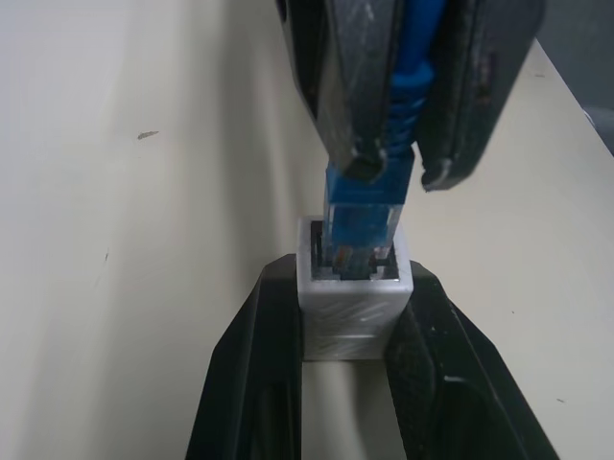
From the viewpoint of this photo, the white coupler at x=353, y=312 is 7.1 centimetres away.
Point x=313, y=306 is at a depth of 7.0 centimetres.
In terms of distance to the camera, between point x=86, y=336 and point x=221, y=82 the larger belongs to point x=221, y=82.
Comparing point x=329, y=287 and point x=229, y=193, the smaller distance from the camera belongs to point x=329, y=287.
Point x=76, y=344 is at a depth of 9.1 centimetres.
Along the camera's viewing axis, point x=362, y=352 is 8.3 centimetres out.
